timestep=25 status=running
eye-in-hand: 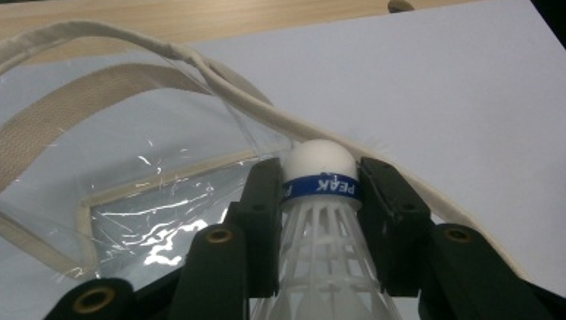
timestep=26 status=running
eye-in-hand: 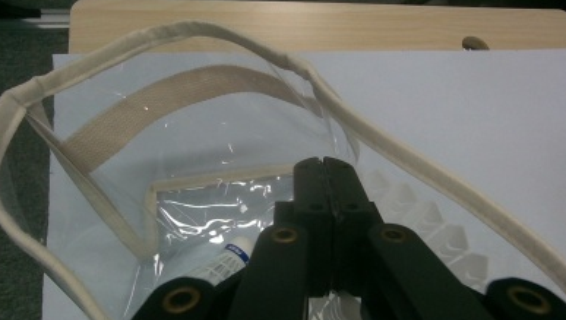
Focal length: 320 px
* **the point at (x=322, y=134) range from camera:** 349 mm
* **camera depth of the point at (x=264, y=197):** 310 mm
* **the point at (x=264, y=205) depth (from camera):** 307 mm
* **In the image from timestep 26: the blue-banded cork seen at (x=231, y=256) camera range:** 260 mm
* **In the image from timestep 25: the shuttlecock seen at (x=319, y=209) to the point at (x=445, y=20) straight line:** 502 mm
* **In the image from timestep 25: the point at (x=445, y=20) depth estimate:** 474 mm
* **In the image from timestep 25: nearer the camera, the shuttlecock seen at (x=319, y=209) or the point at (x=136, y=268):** The shuttlecock seen at (x=319, y=209)
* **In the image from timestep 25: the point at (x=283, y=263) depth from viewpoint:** 86 mm
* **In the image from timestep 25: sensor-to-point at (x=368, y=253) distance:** 86 mm
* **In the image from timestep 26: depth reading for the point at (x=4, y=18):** 1039 mm
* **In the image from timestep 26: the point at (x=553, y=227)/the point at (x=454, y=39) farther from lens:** The point at (x=454, y=39)
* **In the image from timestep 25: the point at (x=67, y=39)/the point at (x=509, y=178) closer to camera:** The point at (x=67, y=39)
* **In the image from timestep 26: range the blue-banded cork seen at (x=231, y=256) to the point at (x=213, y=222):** 45 mm
